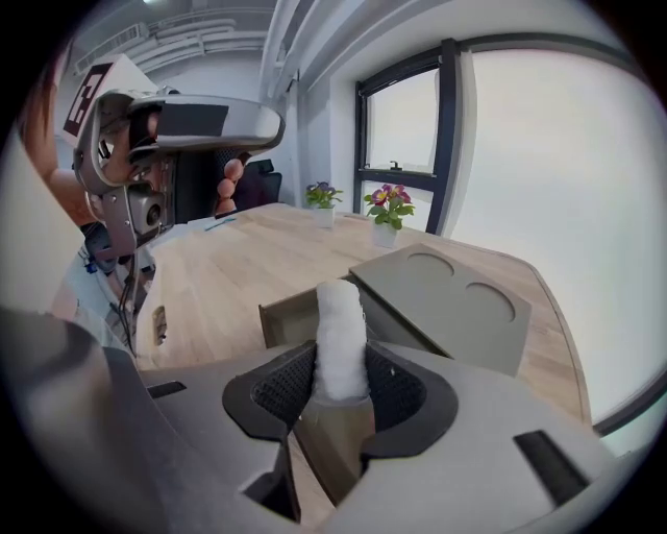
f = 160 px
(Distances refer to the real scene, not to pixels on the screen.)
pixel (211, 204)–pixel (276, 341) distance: 16.6 centimetres.
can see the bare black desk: No.
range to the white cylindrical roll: 10.1 centimetres.
